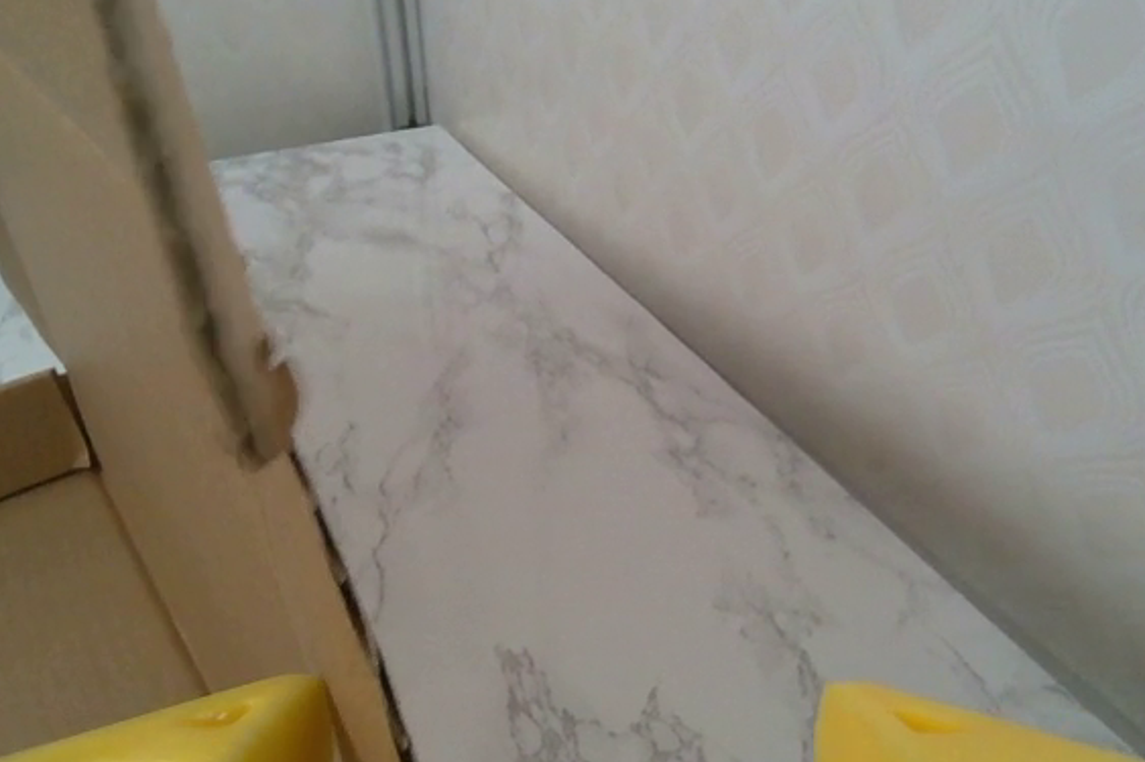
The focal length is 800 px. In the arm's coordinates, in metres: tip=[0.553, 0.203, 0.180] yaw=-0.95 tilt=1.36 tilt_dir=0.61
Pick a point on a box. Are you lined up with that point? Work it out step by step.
Box: pixel (129, 555)
Going straight down, the gripper lands: below the image
Gap right in the image ≈ -0.175 m
Gap up in the image ≈ 0.167 m
Image right, in the arm's axes = (cos(yaw), sin(yaw)) = (cos(-0.95), sin(-0.95)) = (0.582, -0.813)
Image up, in the arm's axes = (-sin(yaw), cos(yaw)) = (0.813, 0.582)
Move = gap right · image right + gap up · image up = -0.175 · (0.582, -0.813) + 0.167 · (0.813, 0.582) = (0.034, 0.239) m
Goal = tip + move = (0.553, 0.203) + (0.034, 0.239) = (0.587, 0.442) m
Distance to move = √(0.034² + 0.239²) = 0.241 m
Lined up (within 0.02 m)? 0.241 ≥ 0.02, so no
